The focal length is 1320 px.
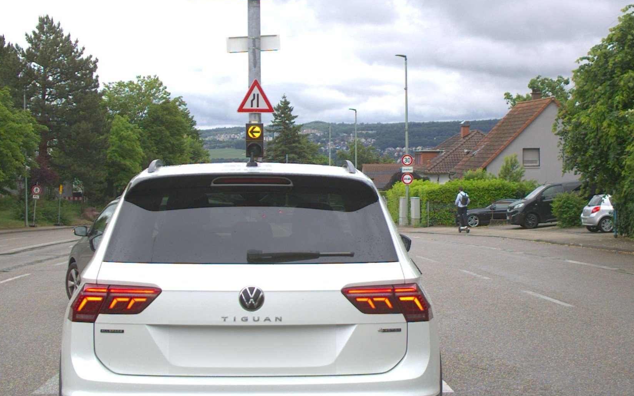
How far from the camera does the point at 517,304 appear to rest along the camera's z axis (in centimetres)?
1813

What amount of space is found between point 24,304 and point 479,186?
48082mm

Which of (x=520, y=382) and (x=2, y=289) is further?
(x=2, y=289)

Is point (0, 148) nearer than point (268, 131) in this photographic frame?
No

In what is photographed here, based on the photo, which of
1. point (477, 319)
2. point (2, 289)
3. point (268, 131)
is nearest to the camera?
point (477, 319)

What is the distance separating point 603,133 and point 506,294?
888 inches

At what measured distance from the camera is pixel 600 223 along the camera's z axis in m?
49.4

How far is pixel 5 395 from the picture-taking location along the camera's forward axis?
32.4ft

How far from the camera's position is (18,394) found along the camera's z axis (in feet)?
32.7

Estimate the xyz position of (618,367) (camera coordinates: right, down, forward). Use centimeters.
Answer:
(260, 146, 1138)

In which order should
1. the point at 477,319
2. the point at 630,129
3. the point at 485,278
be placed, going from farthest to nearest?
the point at 630,129, the point at 485,278, the point at 477,319

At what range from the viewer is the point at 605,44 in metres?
42.3

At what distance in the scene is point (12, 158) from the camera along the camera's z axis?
259ft

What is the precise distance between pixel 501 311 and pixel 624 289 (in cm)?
498

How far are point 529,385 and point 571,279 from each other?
43.7 feet

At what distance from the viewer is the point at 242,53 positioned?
94.9 ft

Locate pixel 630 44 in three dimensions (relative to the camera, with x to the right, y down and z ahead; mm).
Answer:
(9895, -4821, 41529)

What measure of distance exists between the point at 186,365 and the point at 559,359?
23.1ft

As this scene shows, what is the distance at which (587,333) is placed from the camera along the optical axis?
14.2m

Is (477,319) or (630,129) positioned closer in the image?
(477,319)

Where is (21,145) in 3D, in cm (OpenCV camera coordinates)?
(-1720, -304, 7656)

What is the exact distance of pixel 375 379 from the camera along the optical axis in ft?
18.2

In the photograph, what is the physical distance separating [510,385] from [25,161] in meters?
67.9
